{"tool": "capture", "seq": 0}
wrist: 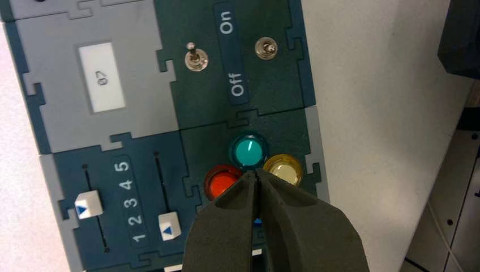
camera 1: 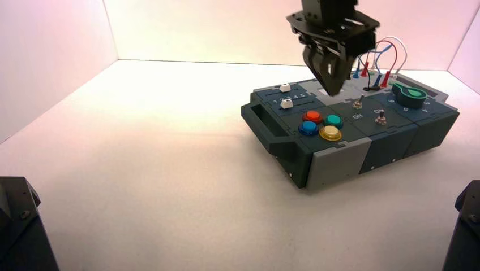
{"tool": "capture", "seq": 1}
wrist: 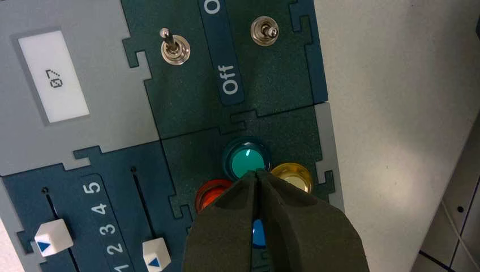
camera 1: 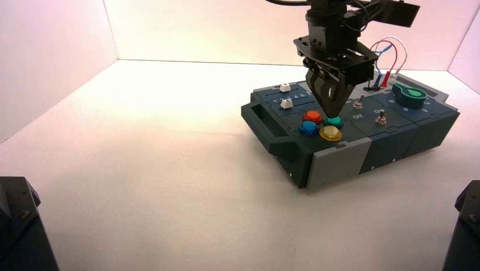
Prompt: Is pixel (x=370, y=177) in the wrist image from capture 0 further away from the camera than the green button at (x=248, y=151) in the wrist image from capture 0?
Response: Yes

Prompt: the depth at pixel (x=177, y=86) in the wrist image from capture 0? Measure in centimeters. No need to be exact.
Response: About 18 centimeters

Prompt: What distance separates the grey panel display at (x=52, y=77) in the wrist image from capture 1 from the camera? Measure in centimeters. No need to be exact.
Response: About 14 centimeters

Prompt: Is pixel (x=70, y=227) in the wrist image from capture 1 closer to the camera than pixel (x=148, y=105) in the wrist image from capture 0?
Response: Yes

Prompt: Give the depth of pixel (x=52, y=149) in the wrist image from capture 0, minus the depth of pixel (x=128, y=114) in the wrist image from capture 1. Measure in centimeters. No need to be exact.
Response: 4 centimeters

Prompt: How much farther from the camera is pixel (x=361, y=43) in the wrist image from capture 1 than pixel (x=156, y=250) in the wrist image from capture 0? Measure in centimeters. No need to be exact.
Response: 4 centimeters

